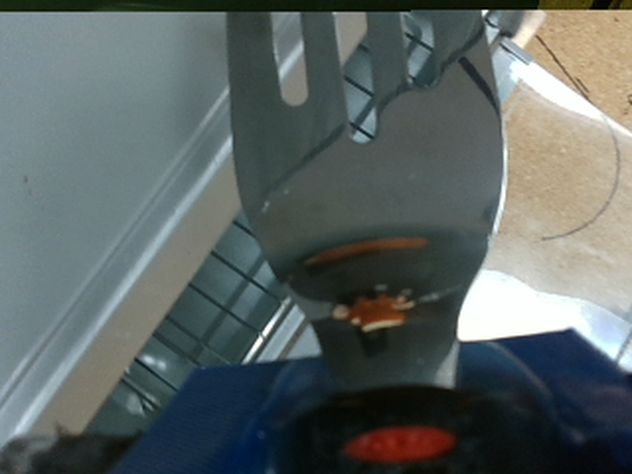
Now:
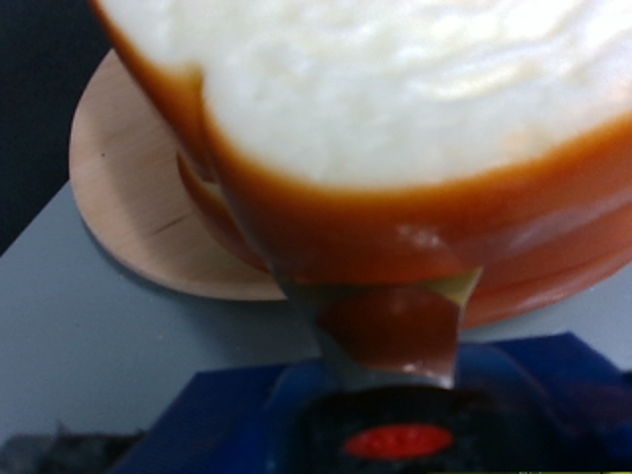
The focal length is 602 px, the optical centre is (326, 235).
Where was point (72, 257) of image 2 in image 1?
out of view
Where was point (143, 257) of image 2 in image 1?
out of view
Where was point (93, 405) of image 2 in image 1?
out of view
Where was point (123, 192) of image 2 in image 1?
out of view
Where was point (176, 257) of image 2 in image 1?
out of view
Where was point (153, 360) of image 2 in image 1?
out of view
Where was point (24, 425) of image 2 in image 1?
out of view
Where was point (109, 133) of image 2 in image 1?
out of view
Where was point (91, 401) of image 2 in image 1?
out of view
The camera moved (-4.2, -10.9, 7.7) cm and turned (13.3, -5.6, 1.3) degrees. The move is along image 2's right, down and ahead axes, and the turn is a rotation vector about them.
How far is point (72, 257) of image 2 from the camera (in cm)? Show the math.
Match in image 1: out of view, so can't triangulate
Depth by eye ~ 17.0 cm
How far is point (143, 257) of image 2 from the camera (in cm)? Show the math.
Match in image 1: out of view, so can't triangulate
Depth by eye ~ 15.0 cm
